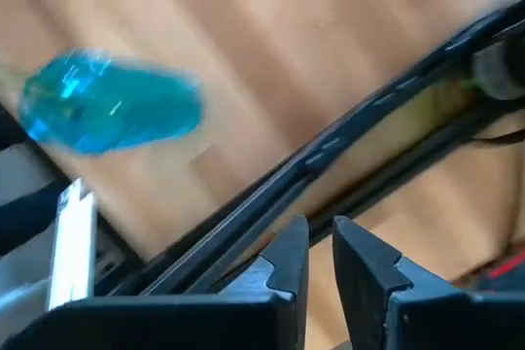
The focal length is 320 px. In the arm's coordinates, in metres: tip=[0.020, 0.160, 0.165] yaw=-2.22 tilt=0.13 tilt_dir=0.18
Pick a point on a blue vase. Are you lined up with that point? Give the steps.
Blue vase: pixel (110, 97)
Going straight down, the gripper lands at: (327, 154)
Gap right in the image ≈ -0.116 m
Gap up in the image ≈ 0.042 m
Image right, in the arm's axes = (cos(yaw), sin(yaw)) = (cos(-2.22), sin(-2.22)) = (-0.605, -0.797)
Image up, in the arm's axes = (-sin(yaw), cos(yaw)) = (0.797, -0.605)
Move = gap right * image right + gap up * image up = -0.116 * (-0.605, -0.797) + 0.042 * (0.797, -0.605) = (0.104, 0.067) m
Target = tip + move = (0.020, 0.160) + (0.104, 0.067) = (0.124, 0.227) m
Distance to move = sqrt(0.104^2 + 0.067^2) = 0.124 m
Lined up (within 0.02 m)? 0.124 >= 0.02, so no
